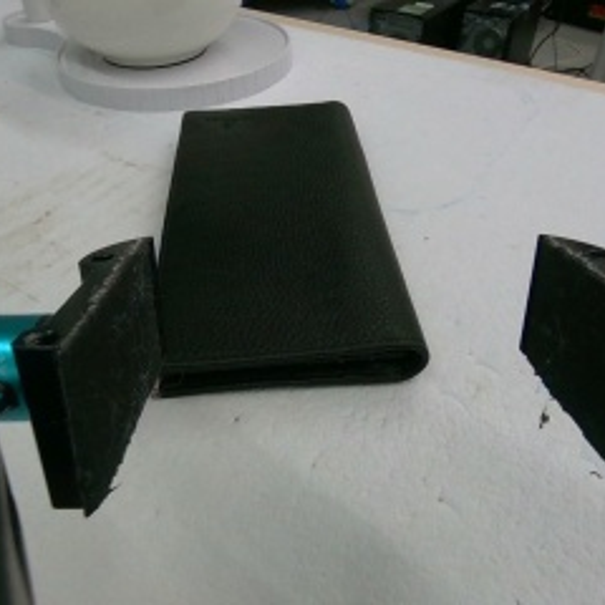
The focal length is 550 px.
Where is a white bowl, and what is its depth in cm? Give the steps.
Location: (144, 31)
Opposite edges: (64, 34), (220, 34)
Size in the image = 220 - 64 = 156 px
Actual size: about 9.9 cm
Depth = focal length * actual size / size in the image = 550 * 9.9 / 156 = 34.9 cm
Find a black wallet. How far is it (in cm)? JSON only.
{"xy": [286, 311], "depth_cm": 18.9}
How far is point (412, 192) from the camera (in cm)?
27.2
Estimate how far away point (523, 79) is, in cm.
37.1
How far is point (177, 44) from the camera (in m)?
0.348
